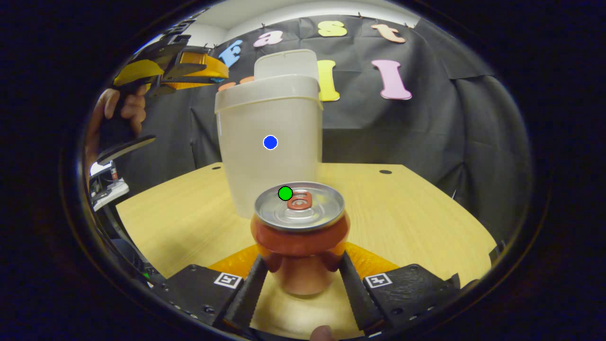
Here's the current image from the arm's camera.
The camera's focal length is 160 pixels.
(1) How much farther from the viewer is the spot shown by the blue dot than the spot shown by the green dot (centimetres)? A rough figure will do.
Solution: 13 centimeters
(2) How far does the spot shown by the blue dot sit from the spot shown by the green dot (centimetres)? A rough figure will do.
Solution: 15 centimeters
